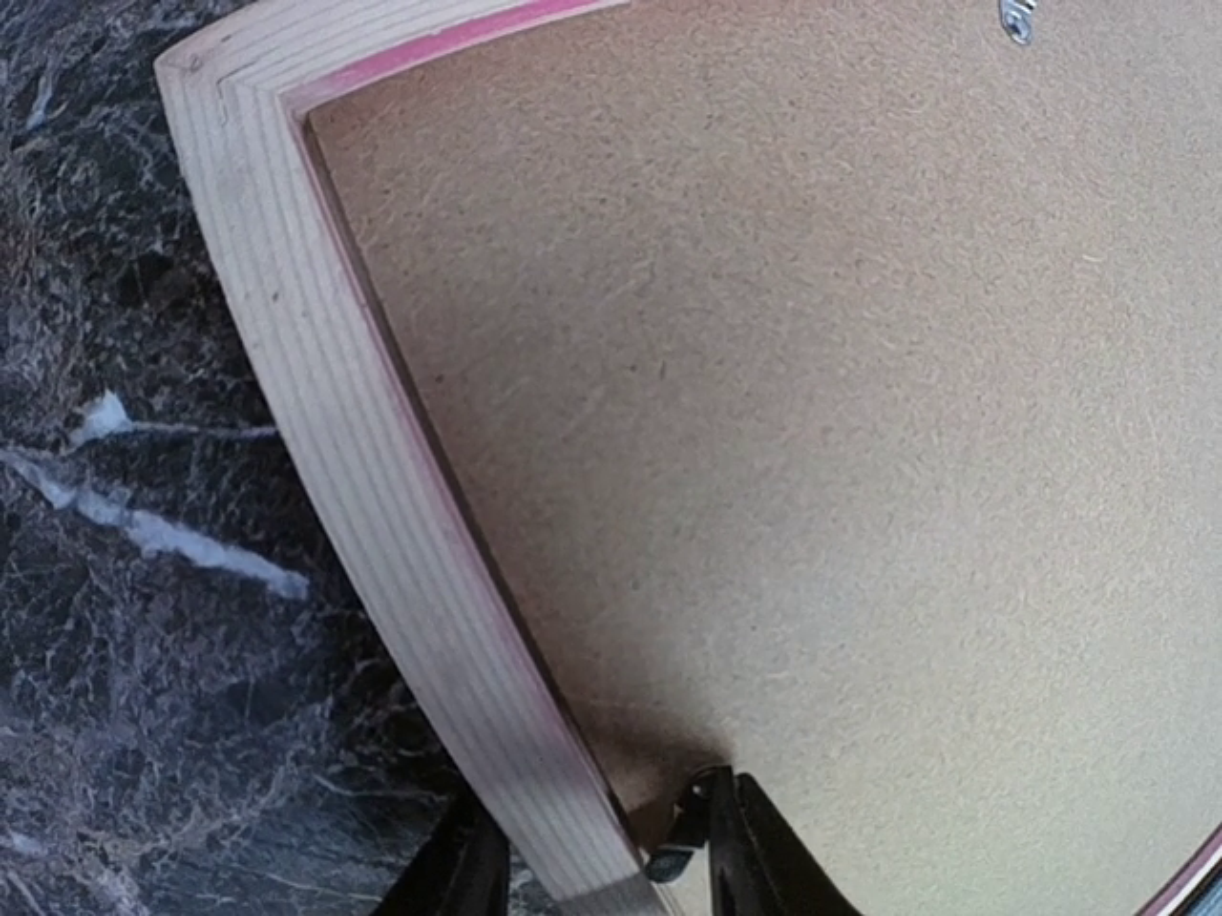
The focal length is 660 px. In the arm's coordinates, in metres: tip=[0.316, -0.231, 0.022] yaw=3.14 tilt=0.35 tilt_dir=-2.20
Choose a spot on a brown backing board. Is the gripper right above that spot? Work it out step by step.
Brown backing board: at (804, 315)
Spot straight below the gripper: (610, 808)
Error right in the picture ≈ 0.029 m
Error up in the picture ≈ 0.073 m
Picture right, in the arm's axes = (cos(yaw), sin(yaw)) = (cos(3.14), sin(3.14)) = (-1.000, 0.002)
Picture up, in the arm's axes = (-sin(yaw), cos(yaw)) = (-0.002, -1.000)
Move = error right × picture right + error up × picture up = 0.029 × (-1.000, 0.002) + 0.073 × (-0.002, -1.000) = (-0.029, -0.073) m
Goal = tip + move = (0.316, -0.231) + (-0.029, -0.073) = (0.287, -0.304) m
Distance to move = √((-0.029)² + (-0.073)²) = 0.079 m
Lined up (within 0.02 m)? 0.079 ≥ 0.02, so no
